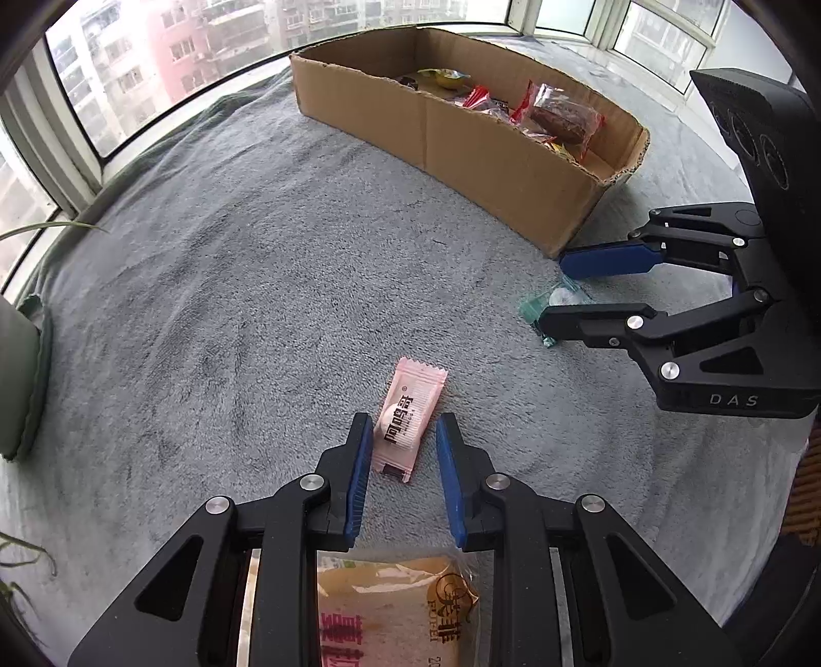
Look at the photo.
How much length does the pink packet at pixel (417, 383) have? Roughly 4.8 centimeters.
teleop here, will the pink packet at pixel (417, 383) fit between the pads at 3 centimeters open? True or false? True.
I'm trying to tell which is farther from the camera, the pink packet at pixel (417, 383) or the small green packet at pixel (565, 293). The small green packet.
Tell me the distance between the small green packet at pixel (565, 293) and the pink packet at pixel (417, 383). Roughly 9.5 centimeters.
